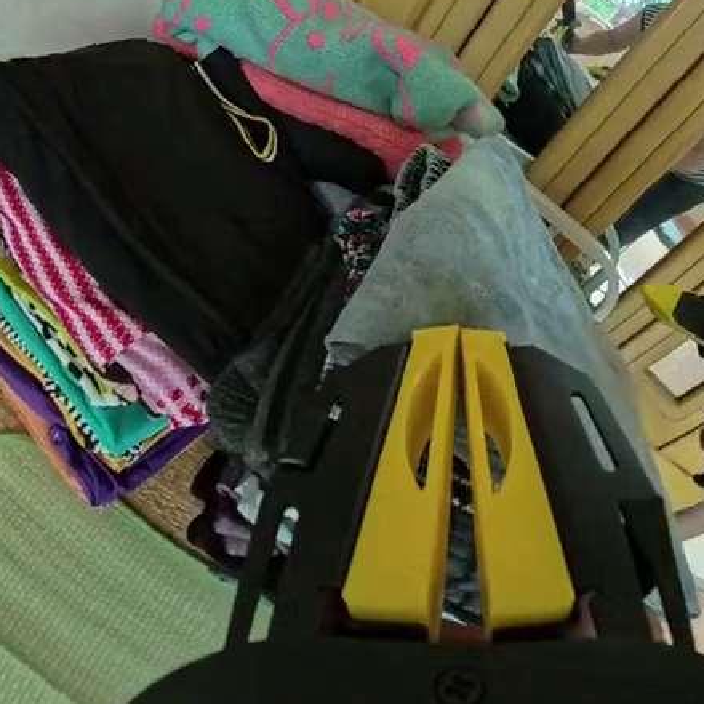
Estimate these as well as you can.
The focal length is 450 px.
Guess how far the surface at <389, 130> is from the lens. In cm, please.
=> 55.0 centimeters.
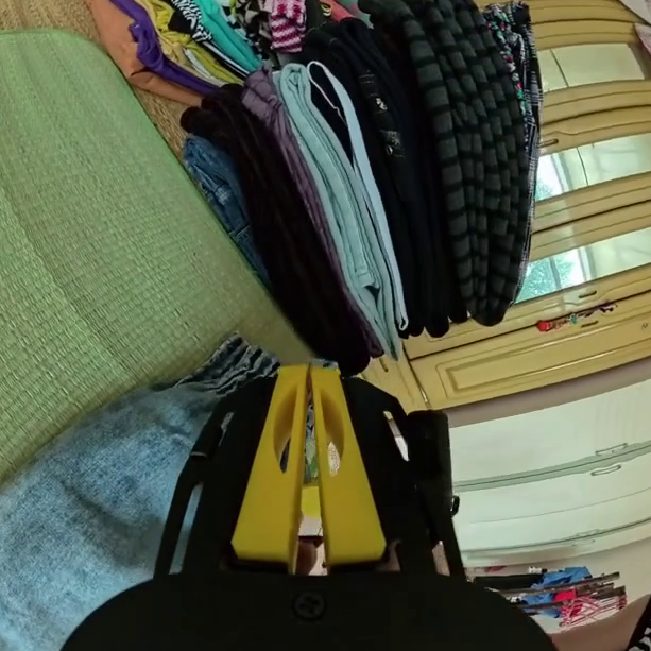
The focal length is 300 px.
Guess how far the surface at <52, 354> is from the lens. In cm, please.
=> 15.5 centimeters.
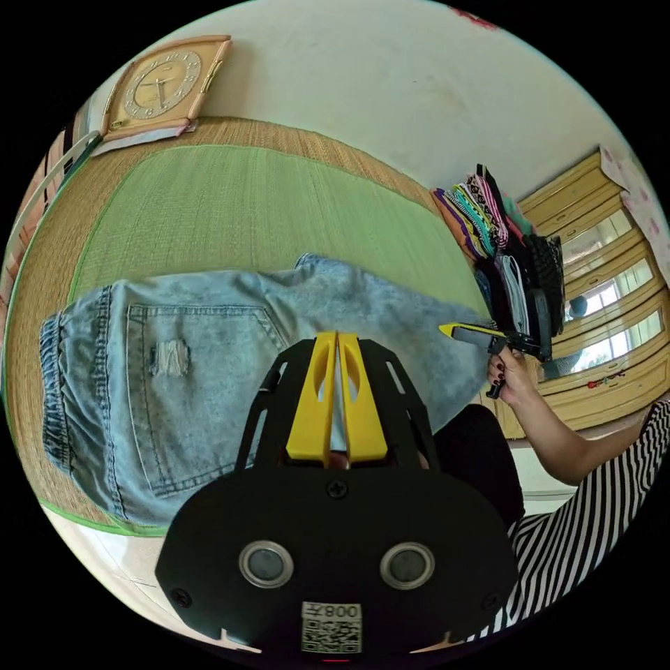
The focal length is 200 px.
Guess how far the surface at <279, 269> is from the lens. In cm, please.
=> 29.5 centimeters.
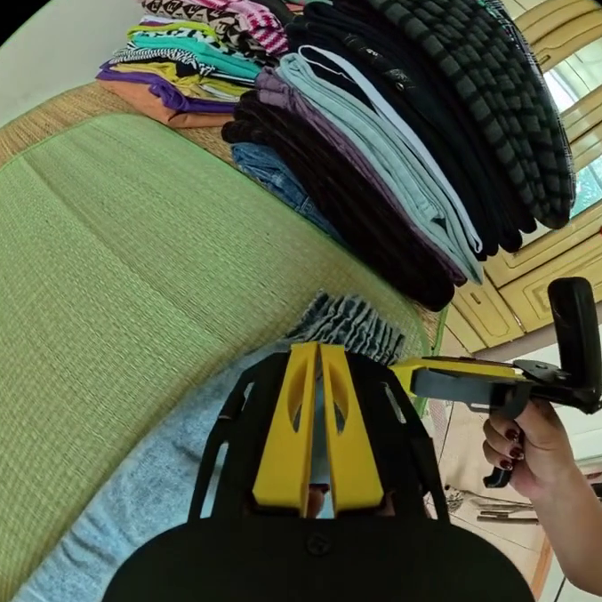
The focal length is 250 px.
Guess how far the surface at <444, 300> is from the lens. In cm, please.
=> 32.3 centimeters.
